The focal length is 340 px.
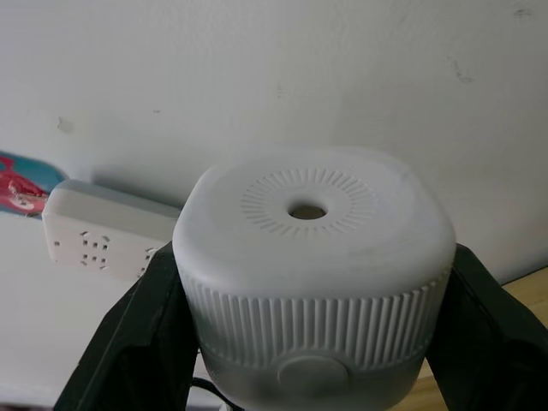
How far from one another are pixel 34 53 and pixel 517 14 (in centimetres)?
23.1

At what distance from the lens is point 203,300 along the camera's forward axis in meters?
0.06

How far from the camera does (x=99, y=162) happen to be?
0.735 feet

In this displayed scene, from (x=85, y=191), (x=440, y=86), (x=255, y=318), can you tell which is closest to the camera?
(x=255, y=318)

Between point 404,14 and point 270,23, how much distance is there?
59mm

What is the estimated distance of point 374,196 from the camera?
0.245 feet

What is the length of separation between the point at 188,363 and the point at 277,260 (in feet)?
0.12

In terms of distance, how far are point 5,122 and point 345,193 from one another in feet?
0.76

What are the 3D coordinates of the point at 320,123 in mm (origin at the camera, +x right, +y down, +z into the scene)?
(26, -45, 189)

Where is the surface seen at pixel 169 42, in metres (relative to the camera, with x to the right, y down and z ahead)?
(-0.052, -0.079, 0.163)

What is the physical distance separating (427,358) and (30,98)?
236 millimetres

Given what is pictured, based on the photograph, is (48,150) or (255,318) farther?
(48,150)

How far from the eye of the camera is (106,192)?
0.736 feet

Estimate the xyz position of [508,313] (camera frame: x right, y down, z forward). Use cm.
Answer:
(4.3, 2.0, 6.0)

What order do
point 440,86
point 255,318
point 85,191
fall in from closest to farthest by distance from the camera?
point 255,318 → point 440,86 → point 85,191

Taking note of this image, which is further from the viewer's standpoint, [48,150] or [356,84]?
[48,150]

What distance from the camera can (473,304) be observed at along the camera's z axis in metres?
0.06

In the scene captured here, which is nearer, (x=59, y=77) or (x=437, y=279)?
(x=437, y=279)

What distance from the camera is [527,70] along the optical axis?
15.6cm

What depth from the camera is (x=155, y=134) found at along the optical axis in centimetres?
20.4

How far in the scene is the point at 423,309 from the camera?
63 mm

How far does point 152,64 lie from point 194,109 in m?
0.03

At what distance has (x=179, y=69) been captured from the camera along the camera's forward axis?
0.17m
